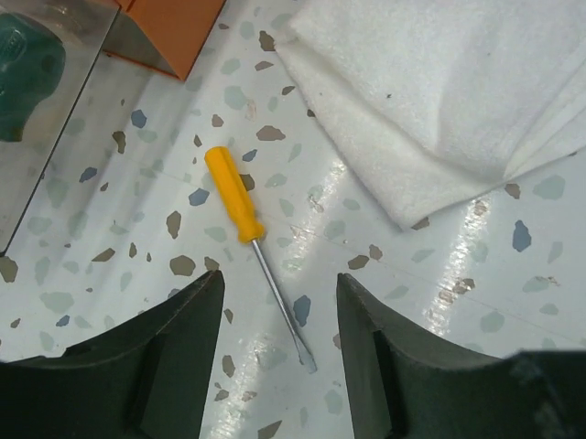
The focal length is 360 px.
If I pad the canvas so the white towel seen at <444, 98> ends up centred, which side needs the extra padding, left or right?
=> right
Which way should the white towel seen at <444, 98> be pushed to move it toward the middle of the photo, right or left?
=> left
